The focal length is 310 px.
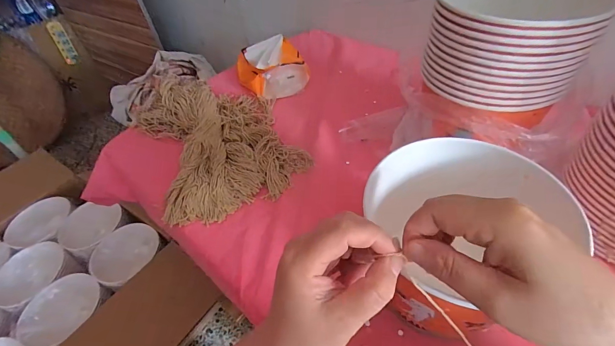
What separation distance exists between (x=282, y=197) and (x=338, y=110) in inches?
8.31

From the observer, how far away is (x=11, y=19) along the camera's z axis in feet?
5.646

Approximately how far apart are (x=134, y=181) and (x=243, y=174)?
32.4cm

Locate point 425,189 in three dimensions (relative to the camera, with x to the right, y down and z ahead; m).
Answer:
(0.127, 0.018, 0.330)

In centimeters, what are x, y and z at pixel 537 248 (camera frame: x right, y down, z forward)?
(11.2, 3.7, 14.9)

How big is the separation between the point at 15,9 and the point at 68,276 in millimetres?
1862

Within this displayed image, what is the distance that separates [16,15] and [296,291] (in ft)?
7.955

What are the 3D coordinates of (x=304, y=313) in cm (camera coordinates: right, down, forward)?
(-0.2, 8.7, 18.9)

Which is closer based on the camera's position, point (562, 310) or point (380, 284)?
point (562, 310)

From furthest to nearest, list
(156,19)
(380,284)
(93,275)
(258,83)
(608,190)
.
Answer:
(156,19) → (93,275) → (258,83) → (608,190) → (380,284)

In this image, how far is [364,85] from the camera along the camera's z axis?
615mm

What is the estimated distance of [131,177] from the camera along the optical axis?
0.624 meters

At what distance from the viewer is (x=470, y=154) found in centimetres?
30.0

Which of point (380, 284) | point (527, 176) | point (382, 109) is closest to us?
point (380, 284)

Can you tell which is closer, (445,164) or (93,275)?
(445,164)

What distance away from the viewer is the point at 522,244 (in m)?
0.151

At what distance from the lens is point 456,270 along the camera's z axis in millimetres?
168

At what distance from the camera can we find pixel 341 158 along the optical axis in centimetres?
48.2

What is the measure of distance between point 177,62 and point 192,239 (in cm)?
90.9

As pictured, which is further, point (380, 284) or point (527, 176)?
point (527, 176)

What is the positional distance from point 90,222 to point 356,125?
2.742 feet

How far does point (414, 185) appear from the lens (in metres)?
0.329

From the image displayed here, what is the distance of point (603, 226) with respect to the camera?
32.3cm
